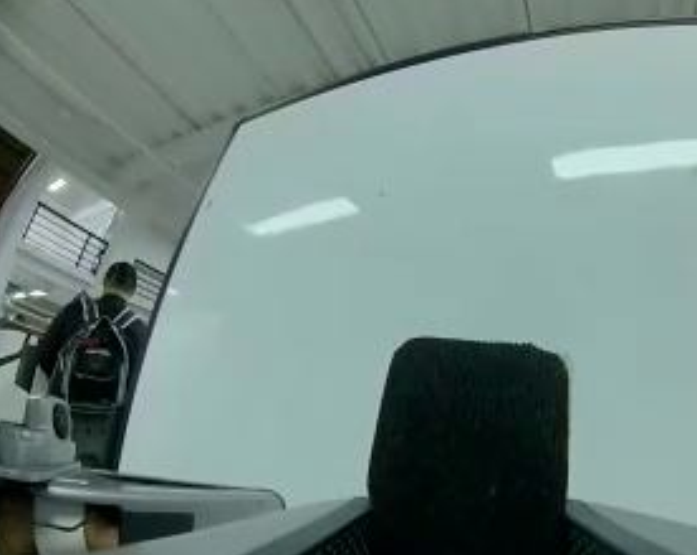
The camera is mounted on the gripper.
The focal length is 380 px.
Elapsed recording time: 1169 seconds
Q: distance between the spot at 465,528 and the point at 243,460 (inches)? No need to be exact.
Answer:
14 inches
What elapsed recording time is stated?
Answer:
1169 seconds
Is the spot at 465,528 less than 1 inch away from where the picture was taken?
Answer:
nope
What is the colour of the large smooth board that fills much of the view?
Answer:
The board is white with a pale greenish tint.
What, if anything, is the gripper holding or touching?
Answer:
Nothing clearly visible
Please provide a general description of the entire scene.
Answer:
The photo shows an indoor space dominated by a large, glossy, pale board that reflects ceiling lights, with a dark, ribbed, rounded block in front of it. At the left, a person wearing a backpack is seen from behind, with black railings farther back. A pale ceiling with long seams extends across the top.
